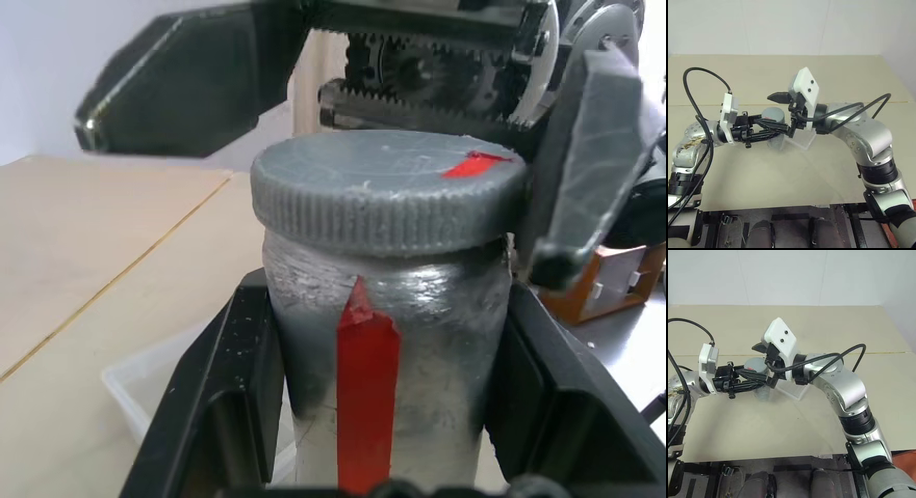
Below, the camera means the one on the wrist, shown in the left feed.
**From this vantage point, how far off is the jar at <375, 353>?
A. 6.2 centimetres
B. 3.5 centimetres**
A

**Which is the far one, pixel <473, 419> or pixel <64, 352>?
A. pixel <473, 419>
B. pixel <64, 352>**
B

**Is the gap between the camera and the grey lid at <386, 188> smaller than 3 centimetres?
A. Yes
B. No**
B

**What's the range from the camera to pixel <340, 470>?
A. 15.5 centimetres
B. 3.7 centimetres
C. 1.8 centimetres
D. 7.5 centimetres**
D

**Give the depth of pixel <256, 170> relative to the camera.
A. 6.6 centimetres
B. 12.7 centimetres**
A

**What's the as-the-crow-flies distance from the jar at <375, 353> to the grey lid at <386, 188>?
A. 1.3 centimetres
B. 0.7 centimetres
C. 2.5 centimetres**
C

